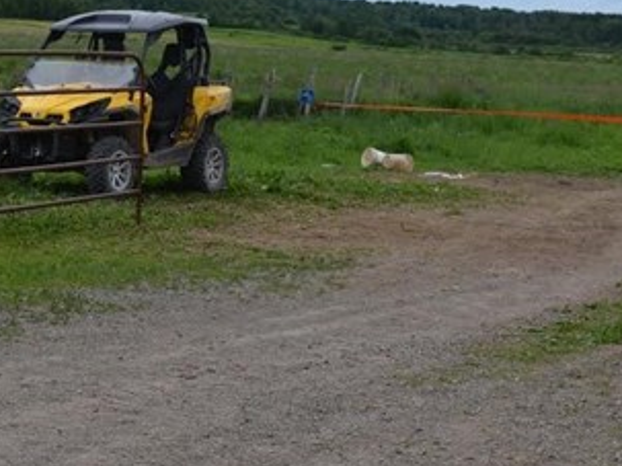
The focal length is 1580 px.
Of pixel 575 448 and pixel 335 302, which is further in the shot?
pixel 335 302

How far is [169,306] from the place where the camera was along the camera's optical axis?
1064 cm

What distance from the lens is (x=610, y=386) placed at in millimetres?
9049

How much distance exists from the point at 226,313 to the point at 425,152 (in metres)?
14.5

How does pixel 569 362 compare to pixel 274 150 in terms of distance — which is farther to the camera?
pixel 274 150

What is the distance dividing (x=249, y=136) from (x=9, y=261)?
13.1m

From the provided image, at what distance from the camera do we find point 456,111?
3006 centimetres

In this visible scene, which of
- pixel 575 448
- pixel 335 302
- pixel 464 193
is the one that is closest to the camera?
pixel 575 448

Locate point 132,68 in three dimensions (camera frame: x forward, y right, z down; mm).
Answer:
(16014, -1825, -1679)

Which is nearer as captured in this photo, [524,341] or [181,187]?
[524,341]

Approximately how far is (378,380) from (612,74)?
2873 inches

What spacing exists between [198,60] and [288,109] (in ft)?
46.3

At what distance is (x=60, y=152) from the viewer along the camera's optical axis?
50.2ft

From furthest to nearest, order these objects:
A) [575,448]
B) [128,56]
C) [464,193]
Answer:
[464,193] → [128,56] → [575,448]

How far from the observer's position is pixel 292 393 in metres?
8.34

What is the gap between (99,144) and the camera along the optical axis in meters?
15.2

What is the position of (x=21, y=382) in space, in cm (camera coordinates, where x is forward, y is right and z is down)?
(819, -151, 78)

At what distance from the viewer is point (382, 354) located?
9.55 meters

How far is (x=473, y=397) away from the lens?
8.55 metres

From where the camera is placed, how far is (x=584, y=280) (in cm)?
1309

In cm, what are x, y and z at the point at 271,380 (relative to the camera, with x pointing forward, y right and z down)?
(860, -21, 80)

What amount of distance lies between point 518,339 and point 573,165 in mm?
15142

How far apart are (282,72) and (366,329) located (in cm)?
4451
